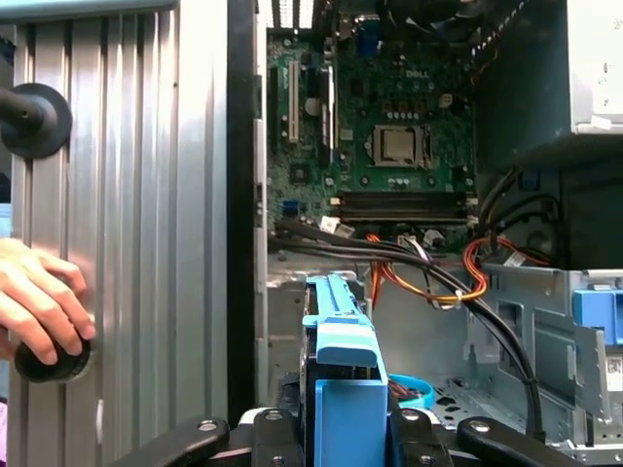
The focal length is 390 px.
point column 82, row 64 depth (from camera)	0.429 m
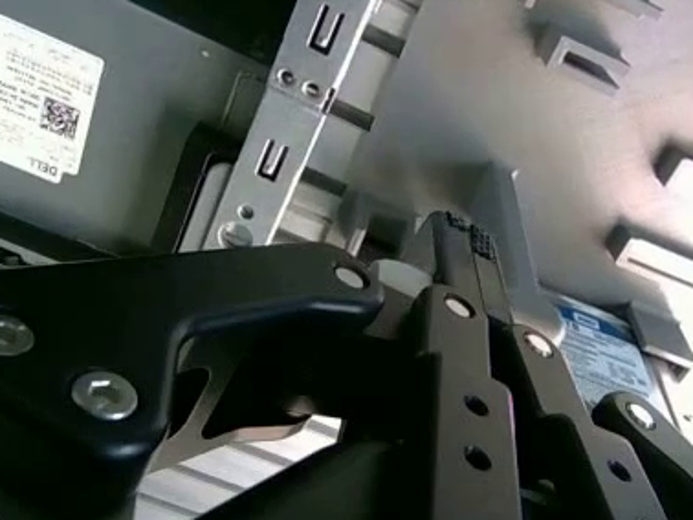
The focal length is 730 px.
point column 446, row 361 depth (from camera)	0.101 m
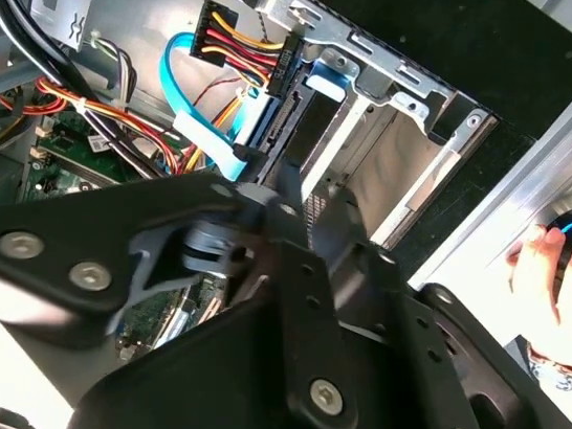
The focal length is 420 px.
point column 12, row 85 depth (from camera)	0.263 m
